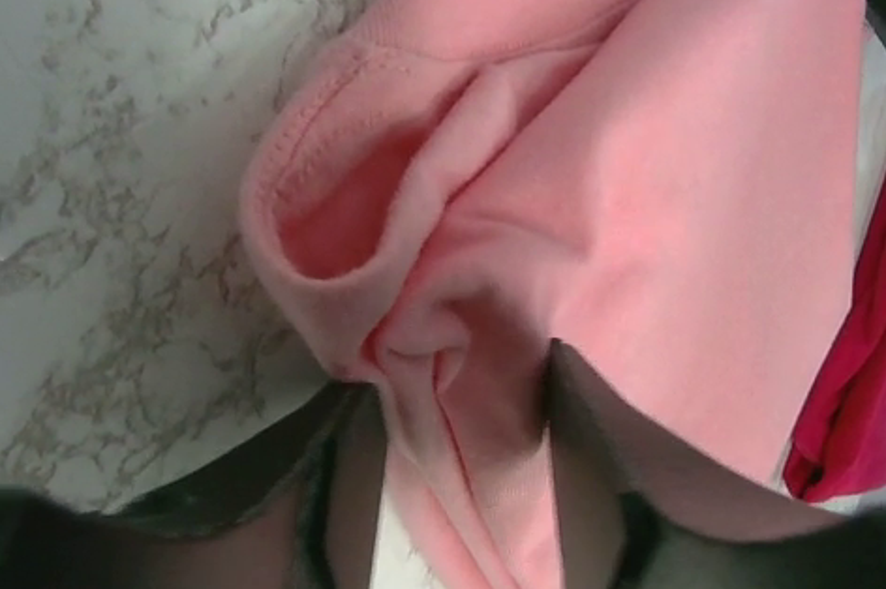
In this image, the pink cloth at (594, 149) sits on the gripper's right.
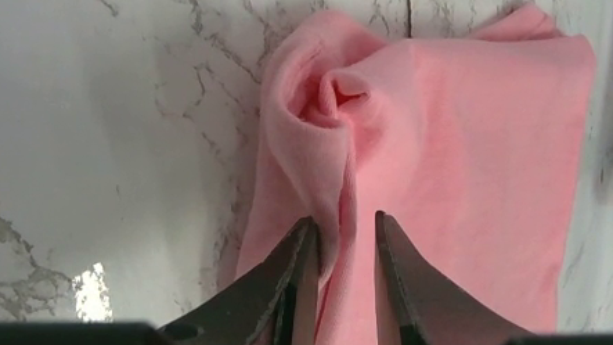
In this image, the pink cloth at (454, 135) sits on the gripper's right.
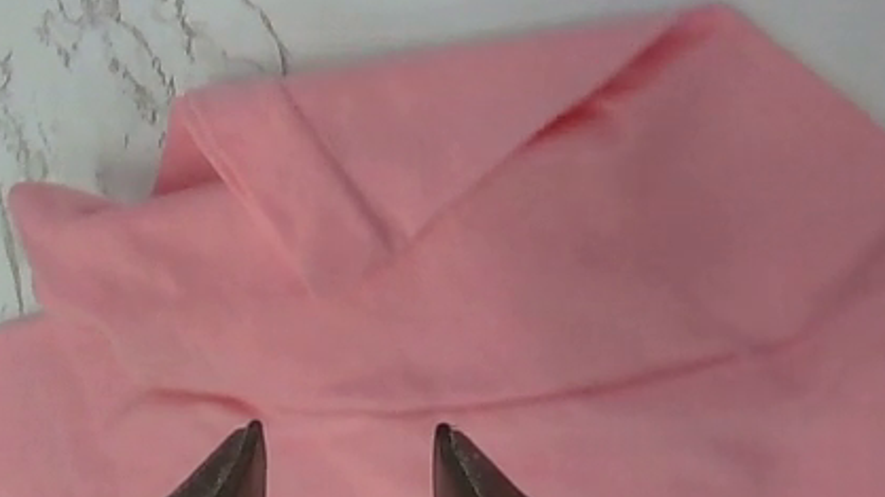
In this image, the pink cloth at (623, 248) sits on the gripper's right.
